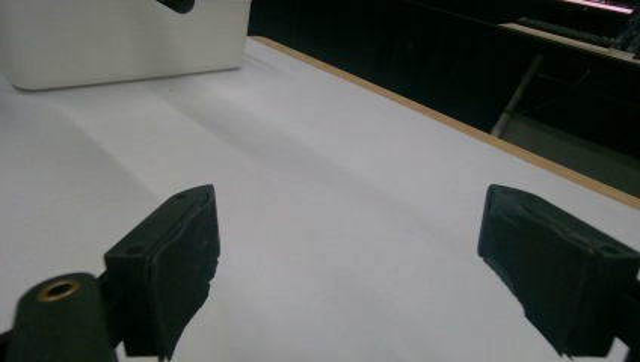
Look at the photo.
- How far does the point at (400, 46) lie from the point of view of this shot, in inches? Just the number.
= 58.4
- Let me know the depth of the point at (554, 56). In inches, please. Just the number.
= 36.3
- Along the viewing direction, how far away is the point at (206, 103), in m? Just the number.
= 0.366
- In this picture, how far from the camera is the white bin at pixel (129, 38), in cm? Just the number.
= 34.3
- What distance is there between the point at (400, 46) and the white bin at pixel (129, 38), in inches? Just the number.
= 53.4
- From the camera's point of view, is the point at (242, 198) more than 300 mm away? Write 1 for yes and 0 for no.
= 0
